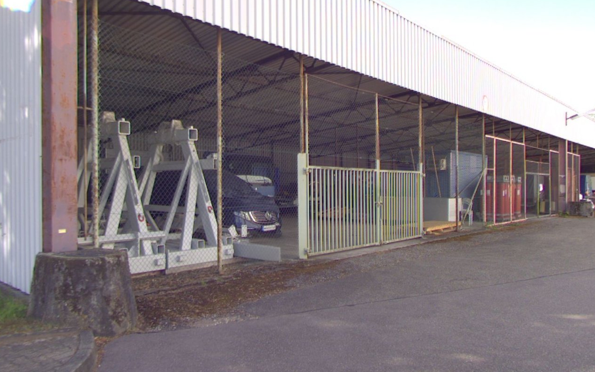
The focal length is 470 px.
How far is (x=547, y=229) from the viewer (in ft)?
55.5

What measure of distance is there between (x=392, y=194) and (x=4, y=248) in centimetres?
871

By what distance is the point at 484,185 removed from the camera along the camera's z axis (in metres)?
19.9

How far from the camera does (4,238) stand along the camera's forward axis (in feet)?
21.1

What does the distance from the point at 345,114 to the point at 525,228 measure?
992 cm

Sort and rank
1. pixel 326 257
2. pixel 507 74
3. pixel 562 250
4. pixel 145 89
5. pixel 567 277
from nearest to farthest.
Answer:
pixel 567 277 → pixel 326 257 → pixel 562 250 → pixel 145 89 → pixel 507 74

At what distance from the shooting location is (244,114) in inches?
848

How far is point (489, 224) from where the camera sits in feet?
56.0

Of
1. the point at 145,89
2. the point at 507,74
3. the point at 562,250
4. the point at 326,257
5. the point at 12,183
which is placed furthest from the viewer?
the point at 507,74

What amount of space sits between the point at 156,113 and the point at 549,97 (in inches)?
692

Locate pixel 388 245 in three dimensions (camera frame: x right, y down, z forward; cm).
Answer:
(214, 136, 1129)

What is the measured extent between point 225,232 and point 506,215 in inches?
558

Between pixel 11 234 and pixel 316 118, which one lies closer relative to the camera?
pixel 11 234

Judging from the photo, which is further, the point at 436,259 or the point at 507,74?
the point at 507,74

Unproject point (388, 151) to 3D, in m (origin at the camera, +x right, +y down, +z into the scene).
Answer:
(7.58, -2.81, 39.78)

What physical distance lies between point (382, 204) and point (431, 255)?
1669mm

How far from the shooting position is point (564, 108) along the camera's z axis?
24.5 meters

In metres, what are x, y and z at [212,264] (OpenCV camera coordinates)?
(-1.52, 1.35, 8.20)

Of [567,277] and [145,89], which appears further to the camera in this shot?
[145,89]

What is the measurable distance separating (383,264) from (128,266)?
4.79 meters

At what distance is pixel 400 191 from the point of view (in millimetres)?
12346

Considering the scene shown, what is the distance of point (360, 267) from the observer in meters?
8.63

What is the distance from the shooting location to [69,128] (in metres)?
5.38
